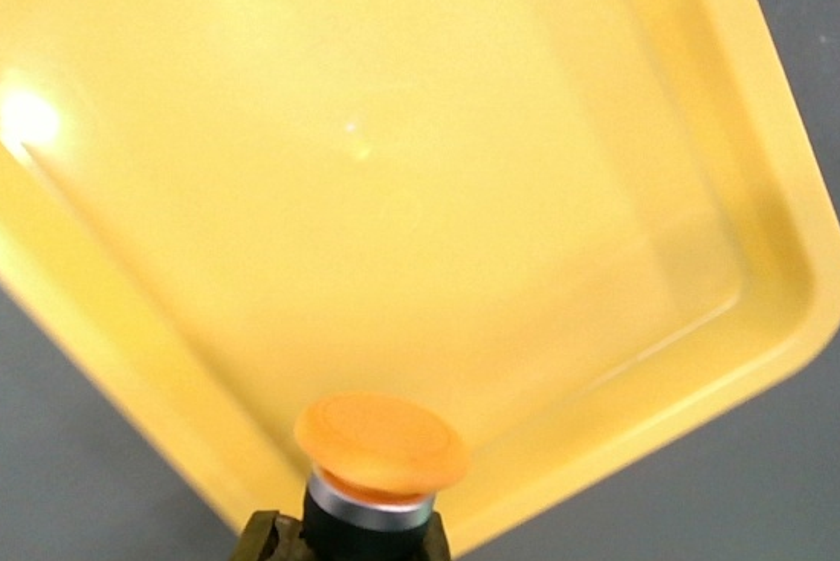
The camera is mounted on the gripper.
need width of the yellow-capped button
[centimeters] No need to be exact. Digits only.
4

